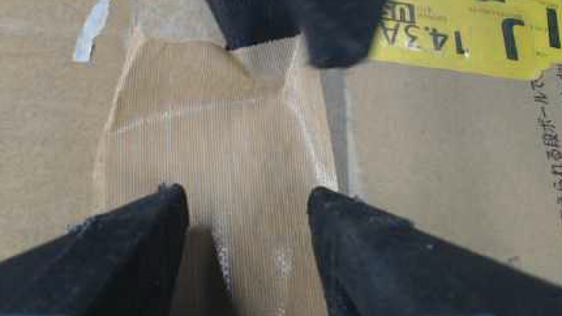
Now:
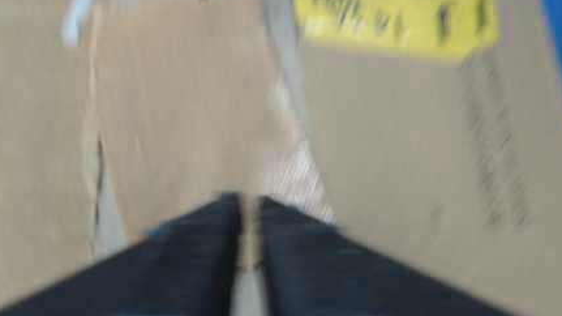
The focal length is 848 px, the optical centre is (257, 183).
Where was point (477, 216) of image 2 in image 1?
[559, 266]
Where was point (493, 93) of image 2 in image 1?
out of view
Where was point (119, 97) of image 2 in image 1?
[139, 126]
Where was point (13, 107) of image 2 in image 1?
[18, 137]
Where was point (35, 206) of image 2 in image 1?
hidden
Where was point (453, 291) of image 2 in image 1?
on the gripper
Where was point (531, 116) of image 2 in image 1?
out of view
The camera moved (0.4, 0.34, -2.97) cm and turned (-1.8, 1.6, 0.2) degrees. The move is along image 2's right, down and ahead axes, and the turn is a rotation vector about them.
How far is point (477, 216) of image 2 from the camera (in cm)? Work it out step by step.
In image 1: (559, 266)
Lens distortion: small
Without the rotation = (559, 266) rotated by (1.8, -1.6, -0.2) degrees = (532, 238)
Disparity in x = 532 − 477 = 55 px
Pixels from centre = 532 − 257 = 275 px
Depth = (focal length × move right − pixels from centre × move ahead) ÷ disparity = (848 × 0.4 − 275 × (-2.97)) ÷ 55 = (339.2 − (-816.75)) ÷ 55 = 1155.95 ÷ 55 = 21.0 cm
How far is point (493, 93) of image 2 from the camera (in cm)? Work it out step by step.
In image 1: out of view, so can't triangulate
Estimated depth ≈ 23.3 cm
